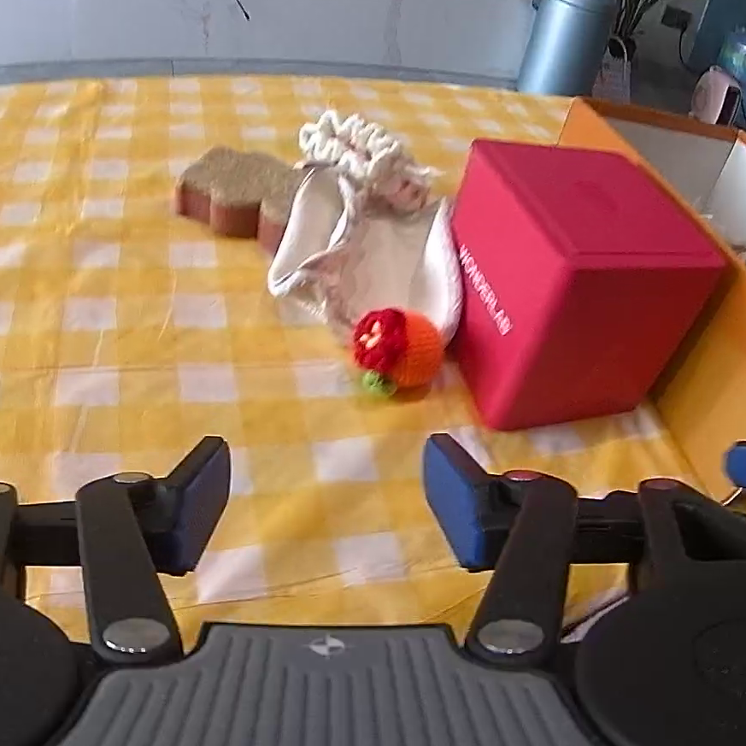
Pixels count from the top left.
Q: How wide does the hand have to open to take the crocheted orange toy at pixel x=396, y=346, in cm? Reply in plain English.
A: Around 4.7 centimetres across.
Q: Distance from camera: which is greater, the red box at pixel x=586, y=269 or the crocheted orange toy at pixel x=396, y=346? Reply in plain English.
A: The crocheted orange toy lies farther out.
